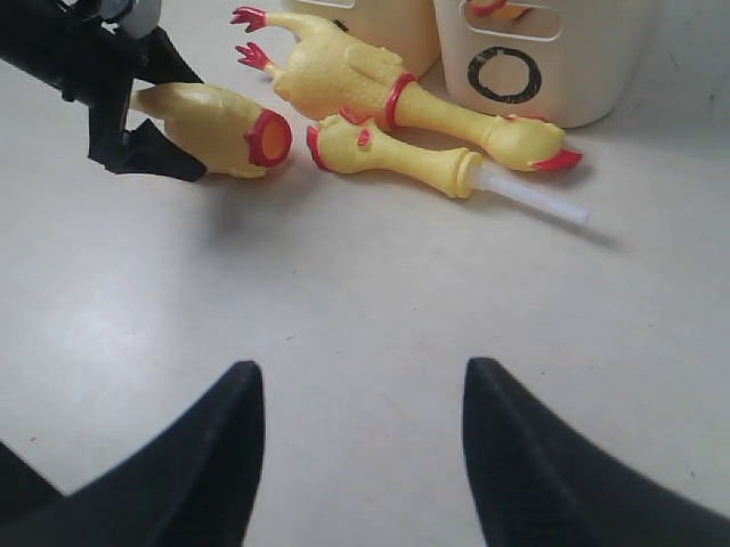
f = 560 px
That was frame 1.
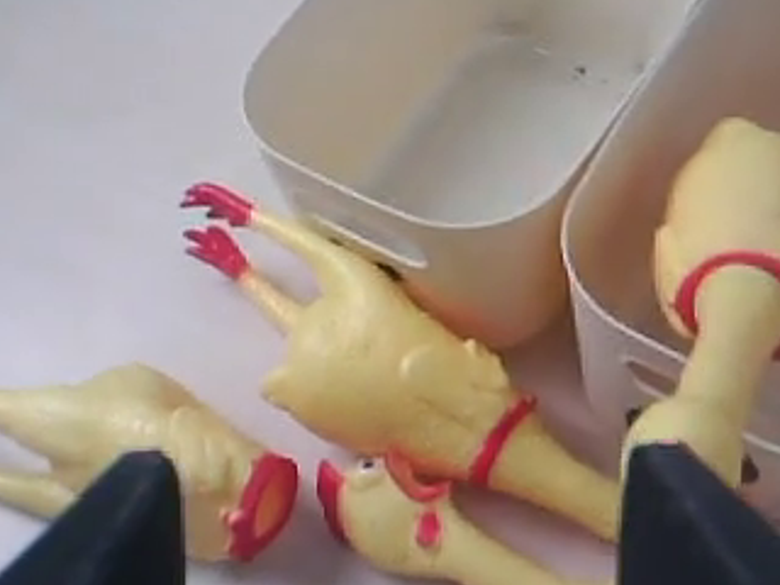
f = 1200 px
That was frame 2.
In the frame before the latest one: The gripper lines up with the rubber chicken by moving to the left.
